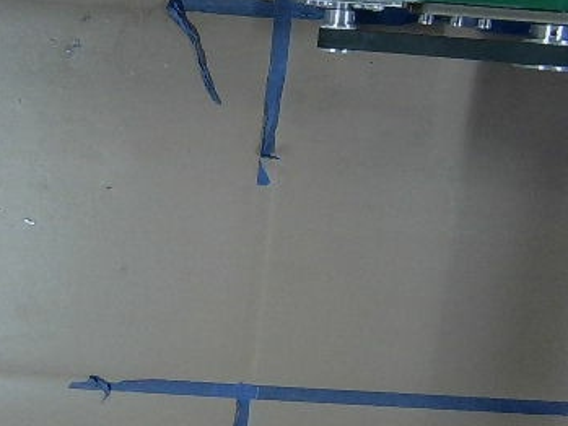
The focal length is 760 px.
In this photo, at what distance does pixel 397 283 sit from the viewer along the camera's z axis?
482 millimetres

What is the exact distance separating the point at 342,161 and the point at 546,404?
0.709ft

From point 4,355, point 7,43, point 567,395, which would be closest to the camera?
point 7,43

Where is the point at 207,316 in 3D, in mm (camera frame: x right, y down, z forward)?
(-48, 65, 473)

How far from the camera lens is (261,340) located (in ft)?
1.58

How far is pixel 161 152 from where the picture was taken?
44.4 centimetres

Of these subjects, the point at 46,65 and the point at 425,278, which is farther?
the point at 425,278

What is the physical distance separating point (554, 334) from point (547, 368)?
0.95 inches

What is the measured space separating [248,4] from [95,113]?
10.7 centimetres

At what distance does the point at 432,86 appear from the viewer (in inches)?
17.83

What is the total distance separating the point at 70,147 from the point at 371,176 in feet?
0.59

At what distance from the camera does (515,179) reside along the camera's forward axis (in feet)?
1.55

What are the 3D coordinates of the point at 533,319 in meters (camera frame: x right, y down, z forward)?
(0.157, 0.068, 0.499)

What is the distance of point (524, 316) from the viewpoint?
0.50 m

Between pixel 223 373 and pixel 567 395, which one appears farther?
pixel 567 395

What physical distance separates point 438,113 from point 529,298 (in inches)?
5.31

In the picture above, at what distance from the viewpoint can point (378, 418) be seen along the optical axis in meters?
0.51

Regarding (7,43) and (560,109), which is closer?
(7,43)

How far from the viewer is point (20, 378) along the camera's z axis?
46.9 centimetres

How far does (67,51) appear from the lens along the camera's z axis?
0.42 m

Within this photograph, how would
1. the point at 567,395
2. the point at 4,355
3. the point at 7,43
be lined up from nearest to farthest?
the point at 7,43, the point at 4,355, the point at 567,395

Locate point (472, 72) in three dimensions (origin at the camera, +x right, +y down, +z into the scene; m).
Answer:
(0.108, -0.081, 0.453)

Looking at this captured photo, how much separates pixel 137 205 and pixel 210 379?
4.89 inches
